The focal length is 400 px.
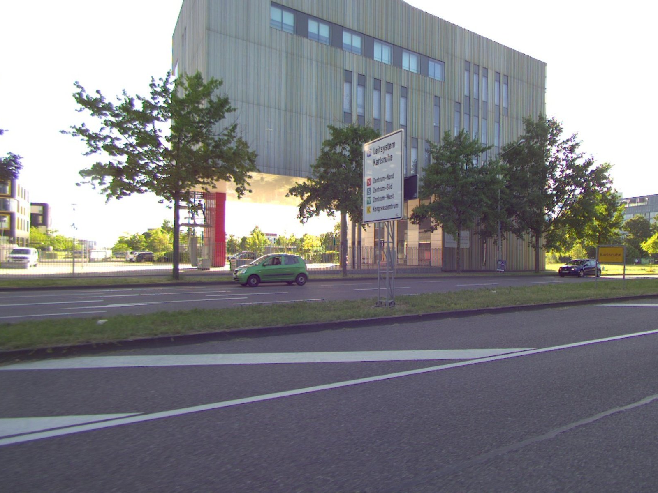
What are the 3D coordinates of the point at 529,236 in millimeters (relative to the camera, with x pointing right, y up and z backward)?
(18730, 912, -36684)

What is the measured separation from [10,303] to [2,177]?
13197mm

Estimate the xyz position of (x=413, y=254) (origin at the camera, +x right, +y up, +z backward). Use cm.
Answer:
(886, -81, -4167)

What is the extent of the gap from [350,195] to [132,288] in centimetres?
1329

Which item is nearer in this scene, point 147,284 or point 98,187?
point 147,284

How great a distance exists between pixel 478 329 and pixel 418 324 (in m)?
1.09

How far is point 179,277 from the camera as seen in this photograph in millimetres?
19954

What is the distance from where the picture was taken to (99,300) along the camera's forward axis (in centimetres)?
1159

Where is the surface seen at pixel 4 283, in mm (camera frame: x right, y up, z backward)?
(-12743, -1415, -16790)

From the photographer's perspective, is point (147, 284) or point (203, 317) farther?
point (147, 284)

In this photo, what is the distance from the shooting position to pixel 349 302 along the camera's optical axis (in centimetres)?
964

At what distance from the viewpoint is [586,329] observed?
742 centimetres

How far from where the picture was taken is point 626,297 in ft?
40.6

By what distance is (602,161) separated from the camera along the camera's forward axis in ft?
110

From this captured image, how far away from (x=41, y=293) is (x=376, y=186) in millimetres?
11833

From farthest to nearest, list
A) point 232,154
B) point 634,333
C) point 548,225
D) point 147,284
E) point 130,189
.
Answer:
point 548,225
point 130,189
point 232,154
point 147,284
point 634,333

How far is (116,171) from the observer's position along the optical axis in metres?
20.0

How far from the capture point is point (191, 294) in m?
13.1

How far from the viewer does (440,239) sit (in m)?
38.4

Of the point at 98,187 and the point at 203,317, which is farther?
the point at 98,187

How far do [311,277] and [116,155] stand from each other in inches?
395

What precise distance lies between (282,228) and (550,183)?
1840 inches

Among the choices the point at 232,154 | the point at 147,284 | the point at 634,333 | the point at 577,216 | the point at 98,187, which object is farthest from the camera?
the point at 577,216
